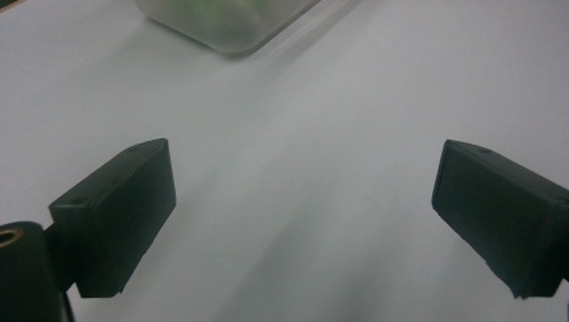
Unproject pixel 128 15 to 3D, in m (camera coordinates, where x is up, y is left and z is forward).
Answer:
(0.134, 0.144, 0.265)

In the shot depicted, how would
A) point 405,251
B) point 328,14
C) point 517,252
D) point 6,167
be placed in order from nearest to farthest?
point 517,252 < point 405,251 < point 6,167 < point 328,14

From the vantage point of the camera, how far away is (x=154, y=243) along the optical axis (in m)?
0.139

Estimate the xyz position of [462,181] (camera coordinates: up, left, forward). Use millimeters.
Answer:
(-6, -51, 83)

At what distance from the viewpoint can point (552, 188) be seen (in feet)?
0.218

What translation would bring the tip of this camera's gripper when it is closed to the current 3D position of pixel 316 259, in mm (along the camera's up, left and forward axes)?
(-48, -9, 21)

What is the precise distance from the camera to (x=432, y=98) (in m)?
0.177

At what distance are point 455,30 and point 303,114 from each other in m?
0.138

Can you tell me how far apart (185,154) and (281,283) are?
3.56 inches

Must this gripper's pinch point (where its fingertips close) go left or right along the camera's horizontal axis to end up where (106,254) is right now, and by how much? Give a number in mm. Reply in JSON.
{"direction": "left", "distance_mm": 44}

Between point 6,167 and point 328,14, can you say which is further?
point 328,14

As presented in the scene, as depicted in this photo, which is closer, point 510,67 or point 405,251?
point 405,251

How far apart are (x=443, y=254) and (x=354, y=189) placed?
47 millimetres

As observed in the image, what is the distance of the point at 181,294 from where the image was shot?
0.409 feet

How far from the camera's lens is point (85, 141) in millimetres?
180

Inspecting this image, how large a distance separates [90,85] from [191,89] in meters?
0.079

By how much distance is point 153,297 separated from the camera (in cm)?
12.5

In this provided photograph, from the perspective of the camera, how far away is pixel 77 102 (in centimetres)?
20.2

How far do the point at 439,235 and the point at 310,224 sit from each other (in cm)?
5.8

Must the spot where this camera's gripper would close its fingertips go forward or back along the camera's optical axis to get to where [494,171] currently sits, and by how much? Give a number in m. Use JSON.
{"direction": "back", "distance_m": 0.035}

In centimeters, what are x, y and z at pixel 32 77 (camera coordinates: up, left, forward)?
(6.5, 19.5, 22.3)

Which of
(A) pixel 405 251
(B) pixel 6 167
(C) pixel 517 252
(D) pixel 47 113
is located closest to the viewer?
(C) pixel 517 252

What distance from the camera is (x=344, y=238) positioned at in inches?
5.24

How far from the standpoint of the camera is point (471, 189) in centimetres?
8.0

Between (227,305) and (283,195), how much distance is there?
0.056 meters

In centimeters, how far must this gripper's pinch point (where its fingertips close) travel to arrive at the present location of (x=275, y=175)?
5.0
